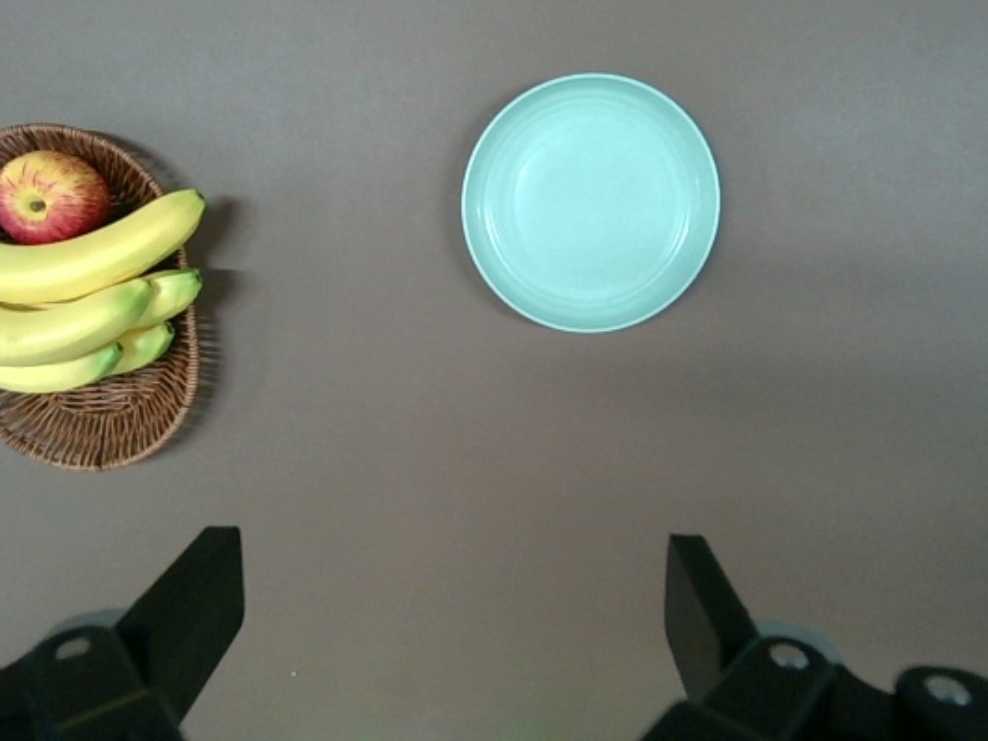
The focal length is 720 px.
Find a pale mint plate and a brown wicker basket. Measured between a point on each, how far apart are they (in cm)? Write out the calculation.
Pale mint plate: pixel (588, 203), depth ≈ 57.6 cm
Brown wicker basket: pixel (88, 416), depth ≈ 60.9 cm
Gap in the image plane ≈ 45.6 cm
Depth gap = 60.9 - 57.6 = 3.3 cm
Distance = √(gap in the image plane² + depth gap²) = √(45.6² + 3.3²) = 45.7 cm
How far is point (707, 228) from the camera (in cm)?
56.1
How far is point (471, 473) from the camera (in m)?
0.62
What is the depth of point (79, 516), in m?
0.64
